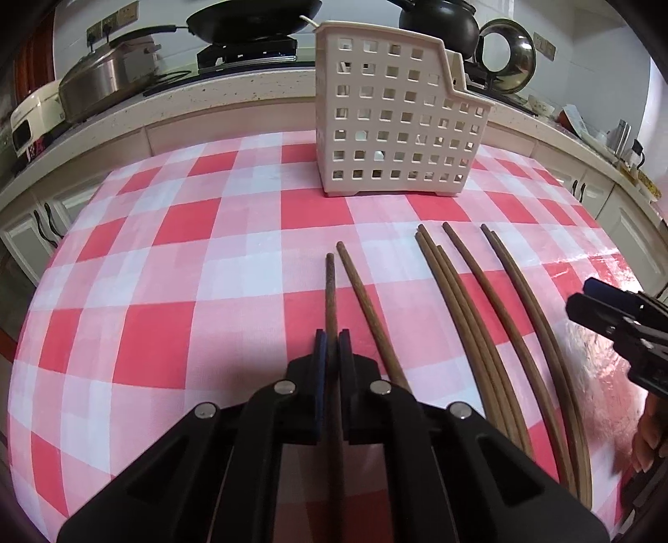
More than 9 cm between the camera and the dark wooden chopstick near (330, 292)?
Yes.

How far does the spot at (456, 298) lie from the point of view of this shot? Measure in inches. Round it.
6 in.

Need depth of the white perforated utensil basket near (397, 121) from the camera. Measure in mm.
168 mm.

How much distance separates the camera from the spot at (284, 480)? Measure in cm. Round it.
9 cm.

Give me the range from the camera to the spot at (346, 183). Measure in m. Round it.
0.21 m.

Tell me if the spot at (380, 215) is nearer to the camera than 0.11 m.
No.

